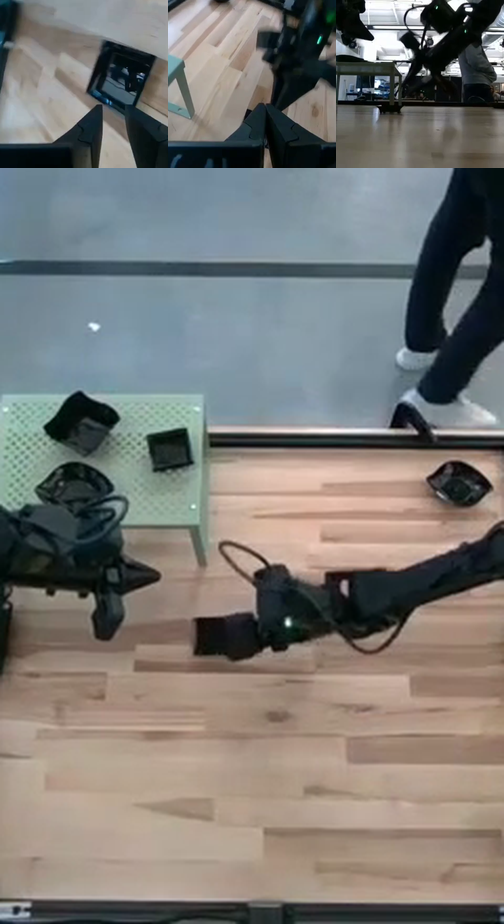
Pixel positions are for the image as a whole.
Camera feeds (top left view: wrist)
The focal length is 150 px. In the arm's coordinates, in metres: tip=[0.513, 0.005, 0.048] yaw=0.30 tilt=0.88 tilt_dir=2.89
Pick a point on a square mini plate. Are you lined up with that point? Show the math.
Square mini plate: at (121, 81)
Going straight down, the gripper lands at: (148, 106)
Gap right in the image: about -0.028 m
Gap up in the image: about 0.024 m
Image right, in the arm's axes = (cos(yaw), sin(yaw)) = (cos(0.30), sin(0.30)) = (0.955, 0.296)
Image up, in the arm's axes = (-sin(yaw), cos(yaw)) = (-0.296, 0.955)
Move = gap right * image right + gap up * image up = -0.028 * (0.955, 0.296) + 0.024 * (-0.296, 0.955) = (-0.034, 0.015) m
Target = tip + move = (0.513, 0.005) + (-0.034, 0.015) = (0.479, 0.020) m
Distance to move = sqrt((-0.034)^2 + 0.015^2) = 0.037 m
Lined up (within 0.02 m)? 0.037 >= 0.02, so no
